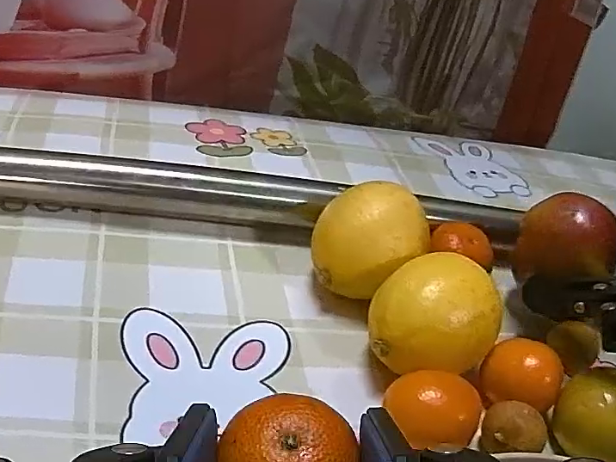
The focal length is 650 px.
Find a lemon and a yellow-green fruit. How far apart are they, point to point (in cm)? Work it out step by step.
Lemon: at (437, 312), depth ~ 24.4 cm
Yellow-green fruit: at (605, 417), depth ~ 22.5 cm
Difference across the image ~ 7.8 cm
Depth difference = 24.4 - 22.5 = 1.9 cm
Total distance = sqrt(difference across the image**2 + depth difference**2) = sqrt(7.8**2 + 1.9**2) = 8.0 cm
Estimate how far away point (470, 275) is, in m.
0.251
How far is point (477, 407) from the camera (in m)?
0.227
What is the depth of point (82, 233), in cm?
29.3
